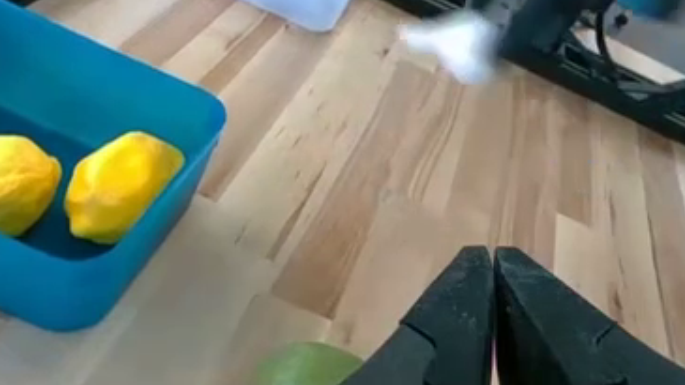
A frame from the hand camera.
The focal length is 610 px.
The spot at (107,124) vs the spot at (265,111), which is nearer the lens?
The spot at (107,124)

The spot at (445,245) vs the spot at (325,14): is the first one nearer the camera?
Yes

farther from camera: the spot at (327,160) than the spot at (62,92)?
Yes

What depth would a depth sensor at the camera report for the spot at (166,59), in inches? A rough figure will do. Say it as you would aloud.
Eighteen inches

